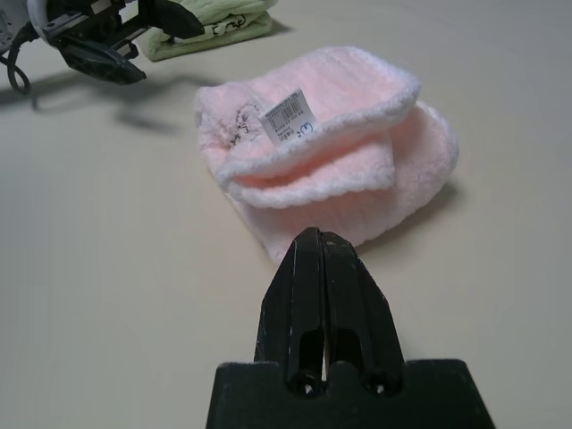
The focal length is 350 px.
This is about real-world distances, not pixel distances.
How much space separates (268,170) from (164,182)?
110 mm

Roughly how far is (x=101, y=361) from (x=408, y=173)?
0.589 ft

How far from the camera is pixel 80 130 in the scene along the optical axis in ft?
0.98

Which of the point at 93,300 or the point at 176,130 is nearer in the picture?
the point at 93,300

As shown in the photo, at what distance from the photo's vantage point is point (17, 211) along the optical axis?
229mm

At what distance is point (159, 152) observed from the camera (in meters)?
0.28

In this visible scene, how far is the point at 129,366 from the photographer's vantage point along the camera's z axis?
0.516 ft

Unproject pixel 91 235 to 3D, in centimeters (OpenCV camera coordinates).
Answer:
(-11.5, 1.3, 21.3)

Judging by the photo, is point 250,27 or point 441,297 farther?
point 250,27

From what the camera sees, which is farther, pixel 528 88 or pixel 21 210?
pixel 528 88

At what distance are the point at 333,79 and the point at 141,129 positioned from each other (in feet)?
0.56

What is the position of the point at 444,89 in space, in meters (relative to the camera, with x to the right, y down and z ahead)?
(0.161, -0.122, 0.343)

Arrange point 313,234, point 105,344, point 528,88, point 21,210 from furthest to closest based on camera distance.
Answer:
point 528,88 > point 21,210 > point 105,344 > point 313,234

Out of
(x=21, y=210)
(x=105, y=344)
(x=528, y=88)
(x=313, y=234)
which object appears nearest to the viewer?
(x=313, y=234)

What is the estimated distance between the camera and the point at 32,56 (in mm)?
413

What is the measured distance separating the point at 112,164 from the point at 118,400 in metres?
0.18

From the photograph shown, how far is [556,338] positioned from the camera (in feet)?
0.54

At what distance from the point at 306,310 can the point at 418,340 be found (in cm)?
10.7

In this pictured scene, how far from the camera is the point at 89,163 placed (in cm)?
26.6

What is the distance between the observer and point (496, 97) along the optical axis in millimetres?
329

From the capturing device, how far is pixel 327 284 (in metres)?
0.09

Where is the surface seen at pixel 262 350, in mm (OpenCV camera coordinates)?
(-4, 30, 75)

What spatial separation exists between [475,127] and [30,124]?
385mm
